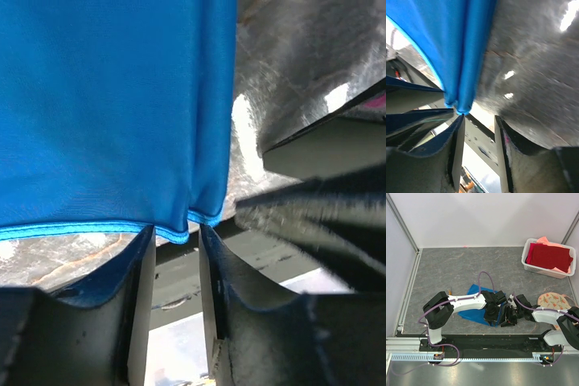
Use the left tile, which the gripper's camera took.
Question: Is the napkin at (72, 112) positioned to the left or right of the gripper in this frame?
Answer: left

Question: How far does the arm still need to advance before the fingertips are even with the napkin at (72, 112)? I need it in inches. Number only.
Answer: 0.5

